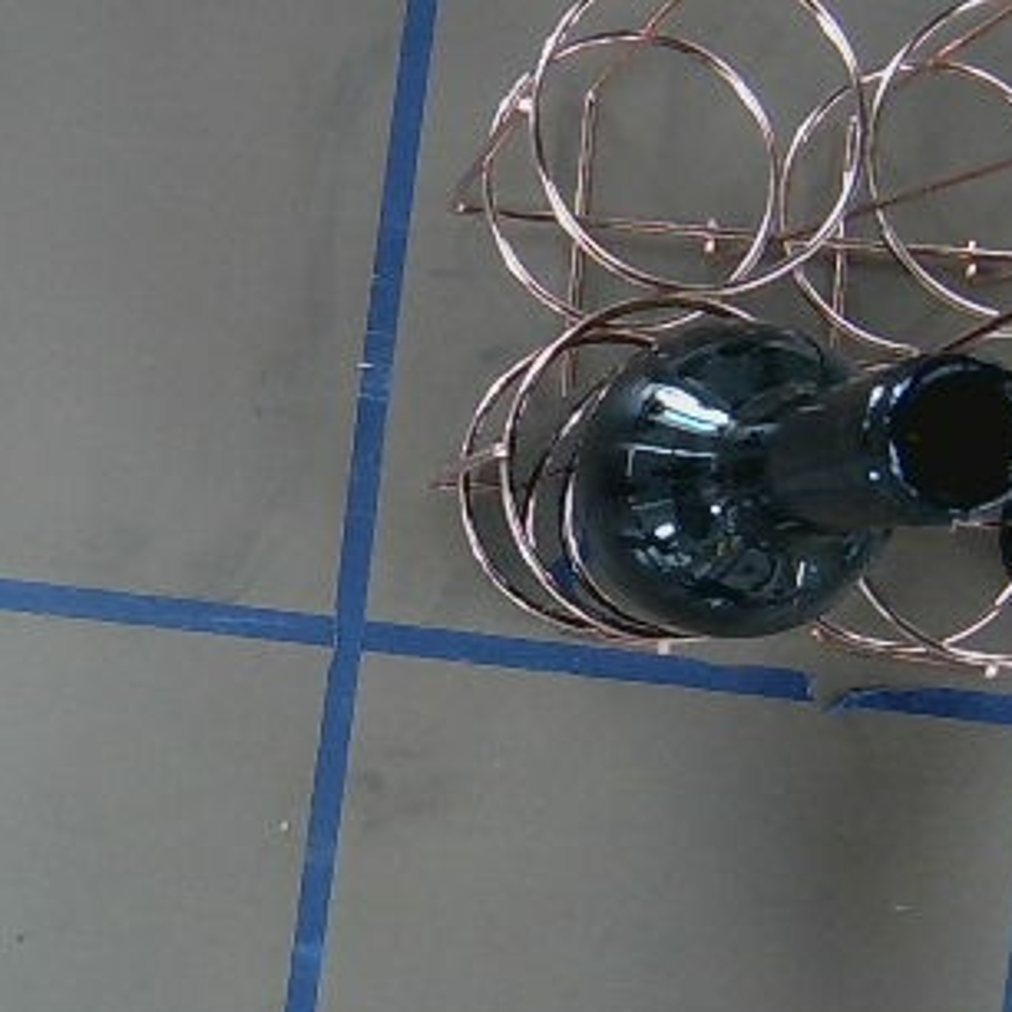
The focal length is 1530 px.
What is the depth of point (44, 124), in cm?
48.9
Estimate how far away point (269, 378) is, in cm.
49.3
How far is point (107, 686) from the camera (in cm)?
49.2
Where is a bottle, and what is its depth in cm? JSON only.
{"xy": [749, 467], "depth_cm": 31.3}
